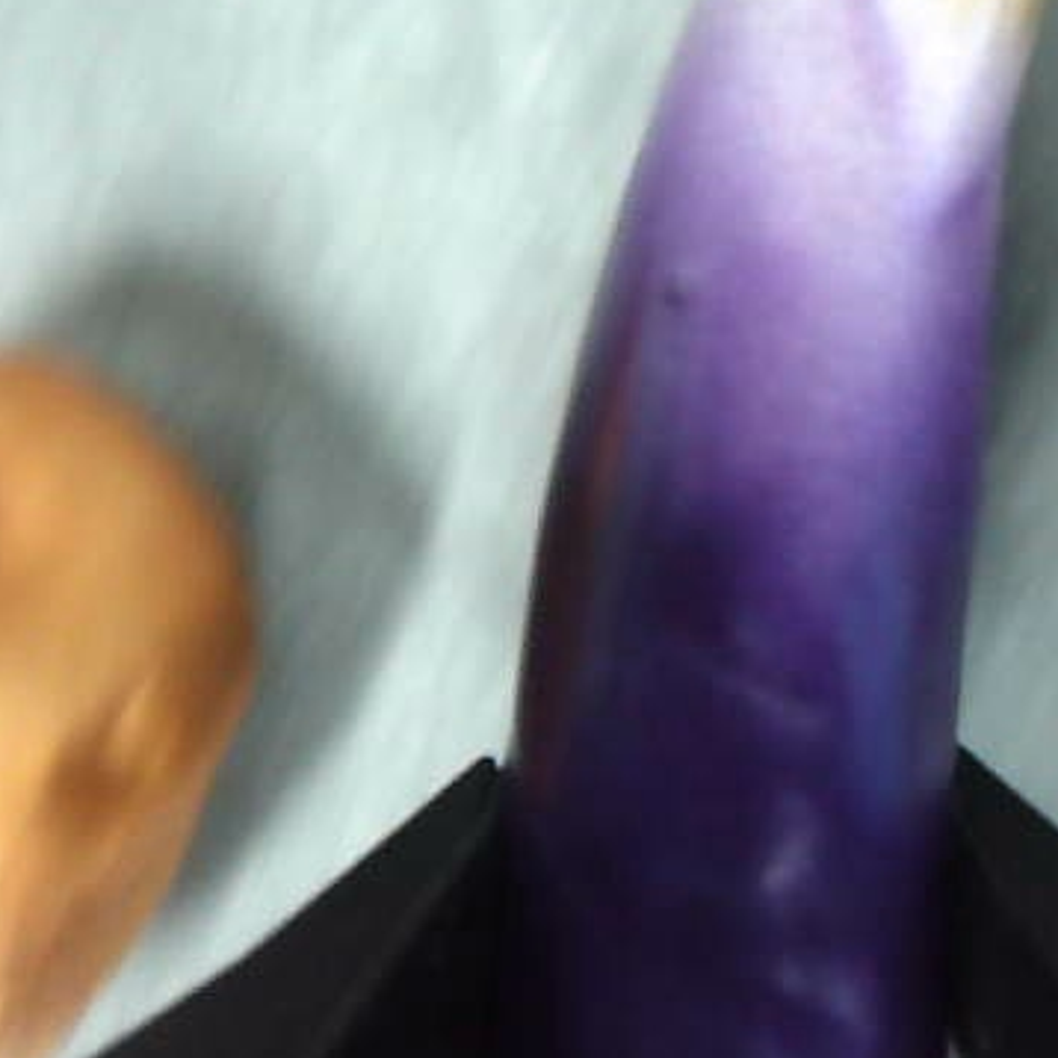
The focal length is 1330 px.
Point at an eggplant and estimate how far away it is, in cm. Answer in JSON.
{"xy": [743, 636], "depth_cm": 8.7}
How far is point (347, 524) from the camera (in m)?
0.141
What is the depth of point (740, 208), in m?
0.091
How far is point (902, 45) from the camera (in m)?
0.091
